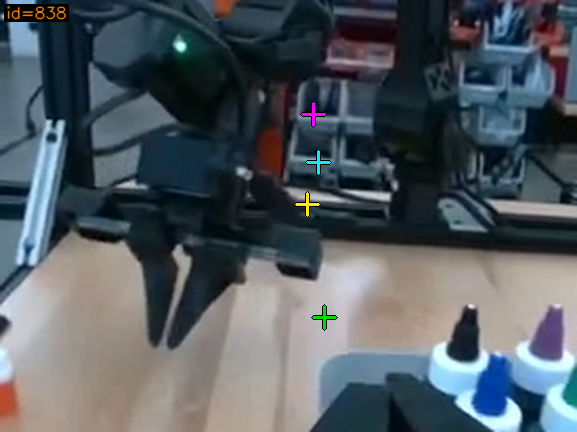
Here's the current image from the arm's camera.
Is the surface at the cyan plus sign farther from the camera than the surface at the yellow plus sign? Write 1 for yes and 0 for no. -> 1
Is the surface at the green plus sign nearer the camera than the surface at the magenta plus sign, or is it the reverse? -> Should be the surface at the green plus sign.
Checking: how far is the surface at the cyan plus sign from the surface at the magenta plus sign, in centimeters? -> The distance is about 16.6 cm.
